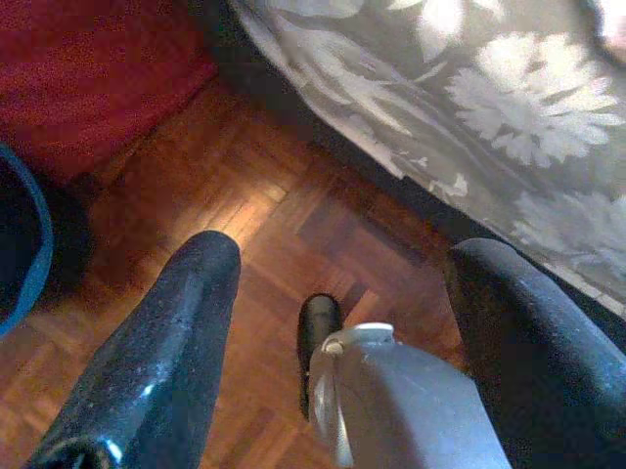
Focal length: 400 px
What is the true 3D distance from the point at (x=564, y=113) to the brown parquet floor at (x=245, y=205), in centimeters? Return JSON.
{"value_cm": 48.6}
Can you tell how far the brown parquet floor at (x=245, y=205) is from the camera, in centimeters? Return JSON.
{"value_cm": 64.5}
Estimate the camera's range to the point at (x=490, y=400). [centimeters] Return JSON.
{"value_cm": 8.2}
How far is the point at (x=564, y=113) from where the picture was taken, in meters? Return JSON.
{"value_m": 0.241}
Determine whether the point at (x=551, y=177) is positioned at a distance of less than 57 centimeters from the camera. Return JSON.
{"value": true}
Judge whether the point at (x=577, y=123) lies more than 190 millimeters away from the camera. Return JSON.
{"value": true}
